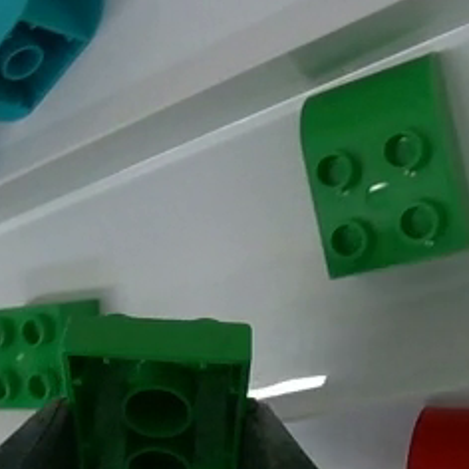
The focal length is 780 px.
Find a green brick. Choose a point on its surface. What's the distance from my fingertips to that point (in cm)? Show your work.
Where the fingertips would meet: at (157, 422), depth ≈ 14.9 cm
Green brick: at (376, 134), depth ≈ 17.4 cm
Ahead = object depth − fingertip depth = 17.4 − 14.9 = 2.5 cm
Right of the fingertips ≈ 4.8 cm
Down from the fingertips ≈ -6.1 cm
Straight-line distance = √(ahead² + right² + down²) = √(2.5² + 4.8² + (-6.1)²) = 8.2 cm
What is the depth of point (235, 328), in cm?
13.2
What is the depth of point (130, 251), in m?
0.235
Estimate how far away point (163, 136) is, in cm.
21.8
